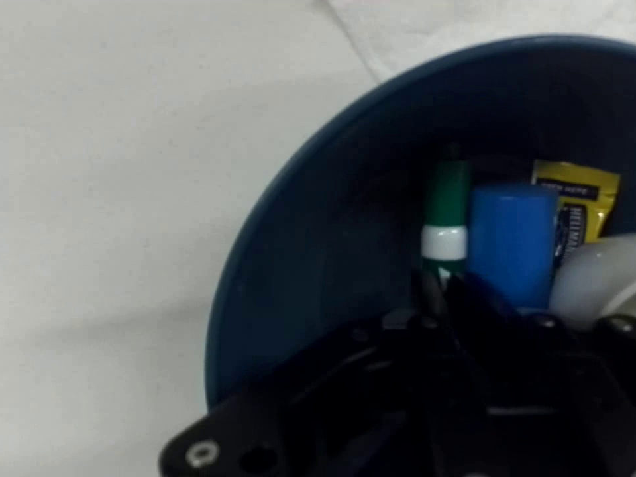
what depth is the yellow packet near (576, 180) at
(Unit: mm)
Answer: Looks like 160 mm.
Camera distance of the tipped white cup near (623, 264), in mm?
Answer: Close to 137 mm.
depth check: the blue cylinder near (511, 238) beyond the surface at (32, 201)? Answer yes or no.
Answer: no
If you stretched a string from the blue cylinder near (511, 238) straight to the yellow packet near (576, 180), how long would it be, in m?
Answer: Estimated: 0.039 m.
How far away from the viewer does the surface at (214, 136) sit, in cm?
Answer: I'd estimate 17.1 cm.
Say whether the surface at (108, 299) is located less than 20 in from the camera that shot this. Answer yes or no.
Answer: yes
